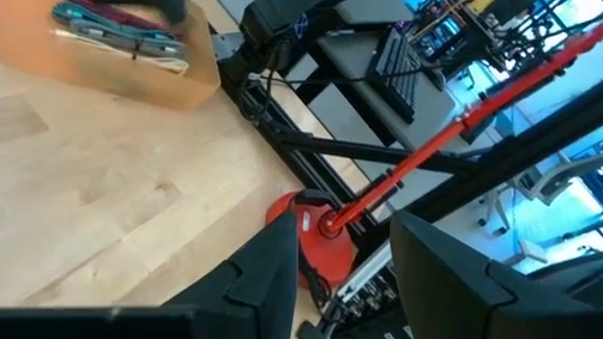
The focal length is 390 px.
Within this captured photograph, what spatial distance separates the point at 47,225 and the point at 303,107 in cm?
51.3

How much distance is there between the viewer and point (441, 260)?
2.95 inches

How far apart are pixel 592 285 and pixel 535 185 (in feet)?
9.95

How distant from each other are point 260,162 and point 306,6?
0.813 feet

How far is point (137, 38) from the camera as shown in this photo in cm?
54.7

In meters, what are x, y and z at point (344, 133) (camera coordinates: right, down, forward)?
(0.102, -0.085, 0.916)

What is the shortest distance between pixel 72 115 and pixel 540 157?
1.849 ft

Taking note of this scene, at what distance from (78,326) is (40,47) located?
0.51 metres

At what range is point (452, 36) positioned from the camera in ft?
10.77

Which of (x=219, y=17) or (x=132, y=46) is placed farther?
(x=219, y=17)

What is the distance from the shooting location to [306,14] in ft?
1.93

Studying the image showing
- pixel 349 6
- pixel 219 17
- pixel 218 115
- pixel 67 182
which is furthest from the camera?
pixel 349 6

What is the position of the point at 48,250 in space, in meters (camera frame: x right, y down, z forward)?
(-0.227, 0.073, 0.351)

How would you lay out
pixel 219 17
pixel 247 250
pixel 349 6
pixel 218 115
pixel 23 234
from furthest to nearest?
pixel 349 6 → pixel 219 17 → pixel 218 115 → pixel 23 234 → pixel 247 250

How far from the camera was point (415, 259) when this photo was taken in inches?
3.42

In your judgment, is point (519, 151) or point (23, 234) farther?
point (519, 151)

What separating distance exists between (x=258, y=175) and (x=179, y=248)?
0.19 m

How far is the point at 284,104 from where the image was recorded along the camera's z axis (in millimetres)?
733

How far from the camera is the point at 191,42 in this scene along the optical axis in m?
0.60

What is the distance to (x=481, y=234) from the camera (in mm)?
3390

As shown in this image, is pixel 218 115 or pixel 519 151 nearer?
pixel 519 151

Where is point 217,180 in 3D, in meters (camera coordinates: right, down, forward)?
(-0.114, 0.014, 0.530)

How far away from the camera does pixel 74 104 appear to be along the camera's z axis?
448 millimetres
